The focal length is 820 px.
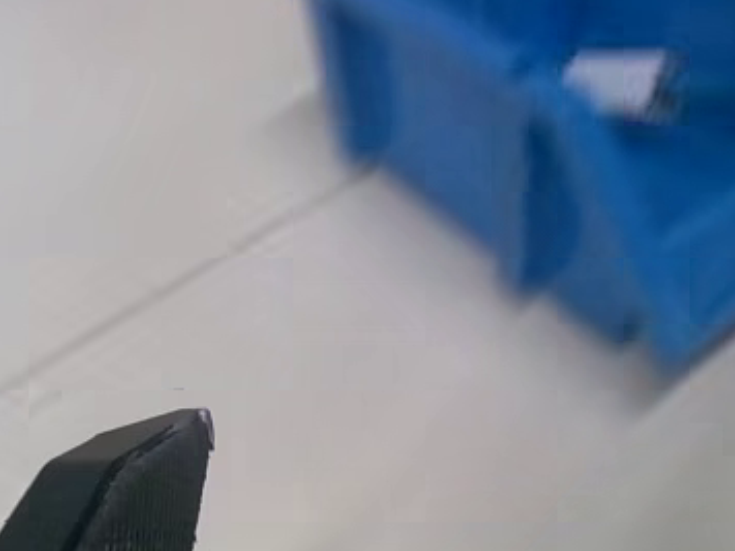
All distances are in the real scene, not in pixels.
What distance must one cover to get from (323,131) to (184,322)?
0.103 m

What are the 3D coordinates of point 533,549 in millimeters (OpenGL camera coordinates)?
(38, -63, -180)

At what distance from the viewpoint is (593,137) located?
0.613 ft

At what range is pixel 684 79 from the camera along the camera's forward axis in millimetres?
284

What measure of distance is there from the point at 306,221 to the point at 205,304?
0.154 feet

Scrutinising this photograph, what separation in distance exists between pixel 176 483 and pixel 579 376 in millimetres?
154

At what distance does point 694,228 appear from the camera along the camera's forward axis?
0.194 metres

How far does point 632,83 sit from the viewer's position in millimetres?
290

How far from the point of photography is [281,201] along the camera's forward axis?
0.296m

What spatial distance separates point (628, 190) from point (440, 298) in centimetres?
7.8

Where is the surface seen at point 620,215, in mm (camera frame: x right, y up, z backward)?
(59, 14, -187)

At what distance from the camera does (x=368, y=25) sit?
0.257 metres

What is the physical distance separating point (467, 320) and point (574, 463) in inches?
2.32

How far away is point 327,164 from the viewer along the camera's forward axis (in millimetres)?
308

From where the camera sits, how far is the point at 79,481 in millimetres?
75

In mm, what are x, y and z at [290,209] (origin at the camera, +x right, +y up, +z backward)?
(-27, 23, -293)

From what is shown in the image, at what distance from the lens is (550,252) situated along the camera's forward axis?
0.765ft
